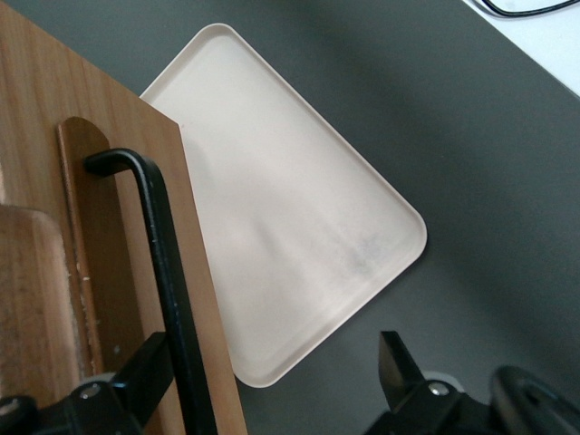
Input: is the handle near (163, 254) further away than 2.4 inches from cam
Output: Yes.
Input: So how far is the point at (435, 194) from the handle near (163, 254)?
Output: The distance is about 11.8 inches.
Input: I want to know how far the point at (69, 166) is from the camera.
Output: It's about 5.9 inches away.
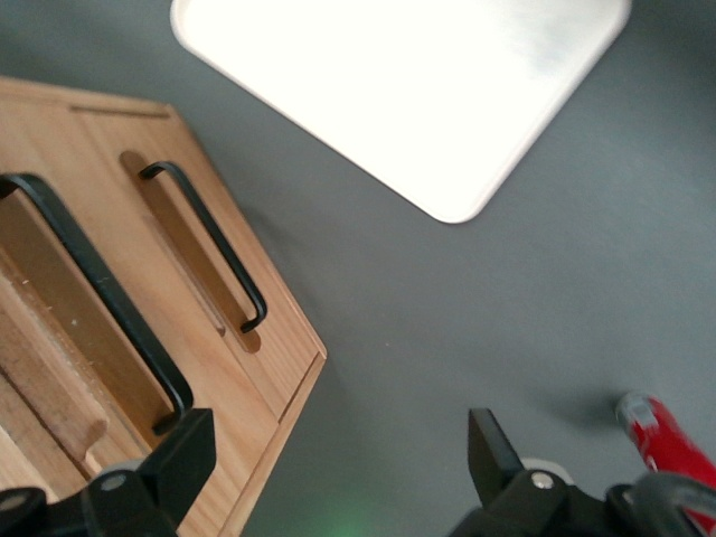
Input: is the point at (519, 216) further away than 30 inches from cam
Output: No.
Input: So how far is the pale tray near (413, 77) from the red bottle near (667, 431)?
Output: The distance is about 17.6 inches.
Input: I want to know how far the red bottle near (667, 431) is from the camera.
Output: It's about 17.3 inches away.
